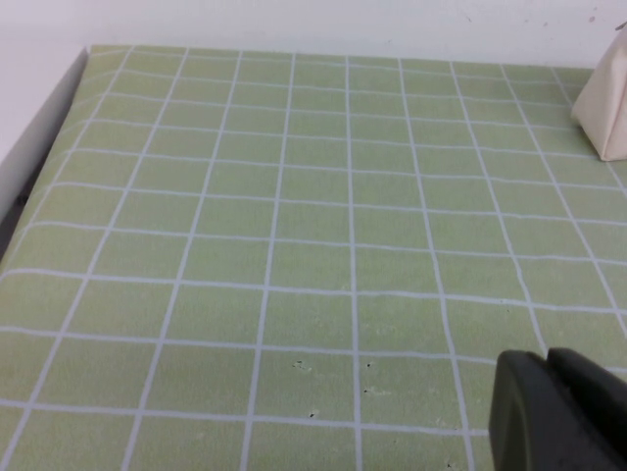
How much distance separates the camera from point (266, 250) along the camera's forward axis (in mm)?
343

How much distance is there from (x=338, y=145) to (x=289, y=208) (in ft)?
0.277

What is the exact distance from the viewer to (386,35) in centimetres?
55.0

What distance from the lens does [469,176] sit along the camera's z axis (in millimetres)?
414

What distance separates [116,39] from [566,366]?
0.544 m

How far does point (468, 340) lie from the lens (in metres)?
0.303

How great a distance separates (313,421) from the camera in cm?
26.3

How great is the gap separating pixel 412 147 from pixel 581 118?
0.138 m

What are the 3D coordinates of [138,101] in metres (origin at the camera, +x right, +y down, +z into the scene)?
(-0.132, -0.114, 0.462)

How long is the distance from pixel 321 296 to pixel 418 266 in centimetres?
6.2

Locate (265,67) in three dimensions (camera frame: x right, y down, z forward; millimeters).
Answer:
(-39, -159, 521)

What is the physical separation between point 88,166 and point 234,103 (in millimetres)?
130

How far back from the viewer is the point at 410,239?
357mm

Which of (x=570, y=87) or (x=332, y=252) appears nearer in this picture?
(x=332, y=252)

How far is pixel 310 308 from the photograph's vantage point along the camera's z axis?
31.2 centimetres

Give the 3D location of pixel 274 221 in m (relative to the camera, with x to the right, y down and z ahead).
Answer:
(-0.022, -0.017, 0.364)

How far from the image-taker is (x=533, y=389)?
0.093m

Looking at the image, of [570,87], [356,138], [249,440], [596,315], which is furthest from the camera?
[570,87]

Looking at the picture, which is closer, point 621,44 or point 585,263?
point 585,263

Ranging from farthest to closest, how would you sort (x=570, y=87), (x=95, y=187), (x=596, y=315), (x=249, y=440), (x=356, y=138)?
(x=570, y=87) > (x=356, y=138) > (x=95, y=187) > (x=596, y=315) > (x=249, y=440)

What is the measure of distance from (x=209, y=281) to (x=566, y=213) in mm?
236

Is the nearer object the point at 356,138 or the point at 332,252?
the point at 332,252

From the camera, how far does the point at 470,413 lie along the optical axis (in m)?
0.272
